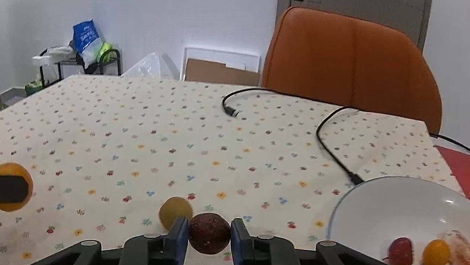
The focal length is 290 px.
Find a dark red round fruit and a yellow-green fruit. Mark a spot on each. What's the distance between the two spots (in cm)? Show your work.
Dark red round fruit: pixel (208, 229), depth: about 12.3 cm
Yellow-green fruit: pixel (176, 206), depth: about 20.6 cm
Offset in the image plane: about 2.5 cm
Depth offset = 20.6 - 12.3 = 8.3 cm
Total distance = sqrt(offset in the image plane^2 + depth offset^2) = sqrt(2.5^2 + 8.3^2) = 8.7 cm
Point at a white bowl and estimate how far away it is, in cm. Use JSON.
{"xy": [382, 210], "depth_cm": 20.4}
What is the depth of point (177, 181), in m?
0.262
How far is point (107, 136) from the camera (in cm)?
32.7
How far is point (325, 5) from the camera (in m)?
1.303
